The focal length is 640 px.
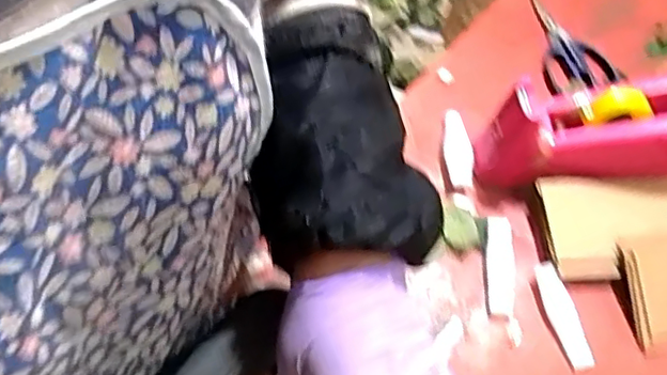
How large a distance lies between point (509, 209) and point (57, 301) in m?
0.473

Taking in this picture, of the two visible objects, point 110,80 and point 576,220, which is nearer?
point 110,80

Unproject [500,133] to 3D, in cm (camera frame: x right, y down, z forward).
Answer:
(15.6, -5.1, 60.0)

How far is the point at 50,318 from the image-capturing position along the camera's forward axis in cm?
25.3

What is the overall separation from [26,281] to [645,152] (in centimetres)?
57.1

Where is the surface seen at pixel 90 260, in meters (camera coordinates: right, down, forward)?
(-0.096, 0.029, 0.254)

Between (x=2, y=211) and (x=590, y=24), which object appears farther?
(x=590, y=24)

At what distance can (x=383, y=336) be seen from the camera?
329 millimetres

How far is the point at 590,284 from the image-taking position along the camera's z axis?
0.591 meters

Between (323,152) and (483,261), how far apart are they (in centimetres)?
31.1

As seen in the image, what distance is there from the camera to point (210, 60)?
9.63 inches

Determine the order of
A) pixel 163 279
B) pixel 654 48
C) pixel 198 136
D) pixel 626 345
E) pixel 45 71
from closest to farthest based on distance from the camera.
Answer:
1. pixel 45 71
2. pixel 198 136
3. pixel 163 279
4. pixel 626 345
5. pixel 654 48

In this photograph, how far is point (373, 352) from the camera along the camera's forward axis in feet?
1.067

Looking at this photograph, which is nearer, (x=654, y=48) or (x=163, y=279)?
(x=163, y=279)

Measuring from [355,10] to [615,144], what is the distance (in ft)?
1.172

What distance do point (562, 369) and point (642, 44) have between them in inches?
16.21

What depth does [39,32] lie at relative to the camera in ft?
0.649

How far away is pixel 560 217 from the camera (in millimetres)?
590

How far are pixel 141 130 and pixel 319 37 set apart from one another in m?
0.159

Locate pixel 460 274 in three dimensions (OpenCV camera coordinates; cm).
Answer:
(11.6, 7.9, 59.1)

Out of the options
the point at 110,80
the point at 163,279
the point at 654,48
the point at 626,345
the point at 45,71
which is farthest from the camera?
the point at 654,48

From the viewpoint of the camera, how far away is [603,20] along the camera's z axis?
0.775 meters

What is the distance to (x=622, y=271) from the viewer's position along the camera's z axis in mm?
583
